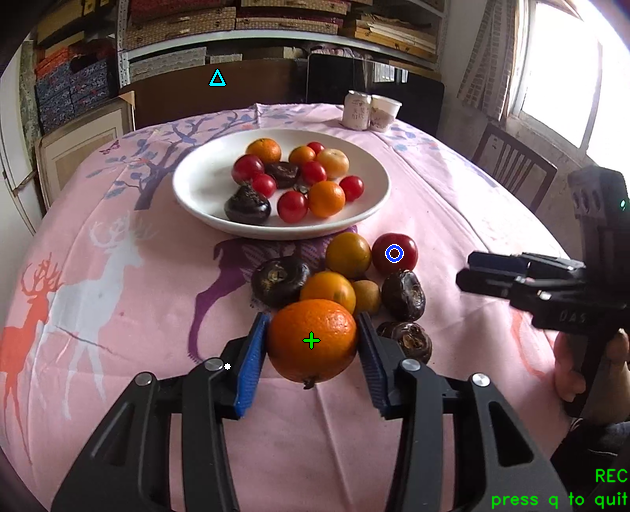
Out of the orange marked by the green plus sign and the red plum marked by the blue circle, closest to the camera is the orange.
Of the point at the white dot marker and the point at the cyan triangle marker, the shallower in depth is the point at the white dot marker.
